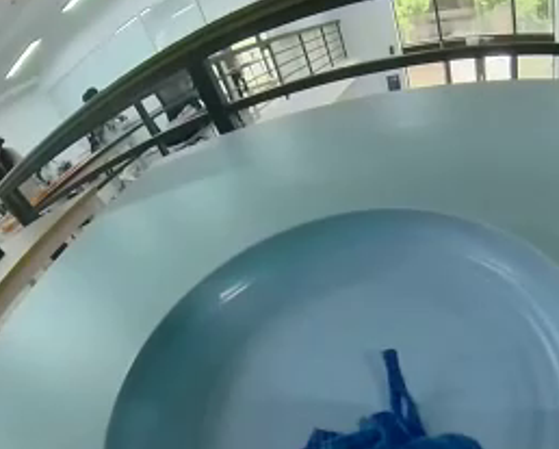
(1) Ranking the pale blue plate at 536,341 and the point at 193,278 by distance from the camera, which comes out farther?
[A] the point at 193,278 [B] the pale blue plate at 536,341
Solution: [A]
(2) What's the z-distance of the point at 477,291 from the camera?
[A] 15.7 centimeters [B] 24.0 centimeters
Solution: [A]
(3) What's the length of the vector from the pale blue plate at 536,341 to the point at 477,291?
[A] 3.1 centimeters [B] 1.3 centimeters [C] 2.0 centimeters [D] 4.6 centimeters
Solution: [D]
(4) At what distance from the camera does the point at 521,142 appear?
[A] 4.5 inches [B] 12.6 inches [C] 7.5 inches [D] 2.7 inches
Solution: [B]
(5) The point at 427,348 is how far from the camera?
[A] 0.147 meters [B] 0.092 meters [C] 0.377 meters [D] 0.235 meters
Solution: [A]
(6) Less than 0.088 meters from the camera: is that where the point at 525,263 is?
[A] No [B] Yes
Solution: [A]
